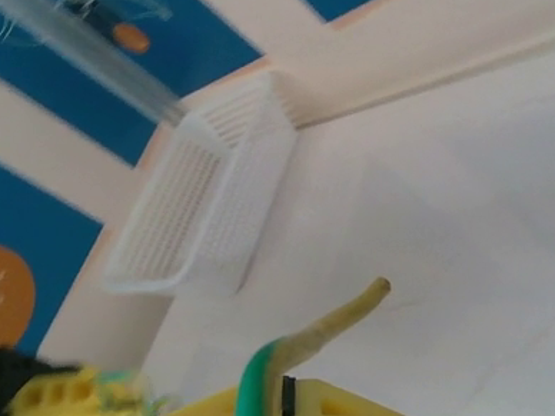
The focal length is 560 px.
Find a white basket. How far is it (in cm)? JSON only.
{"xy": [225, 186], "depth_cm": 71.4}
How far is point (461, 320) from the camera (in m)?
0.48
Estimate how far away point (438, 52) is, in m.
0.67
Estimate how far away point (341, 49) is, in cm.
72.6
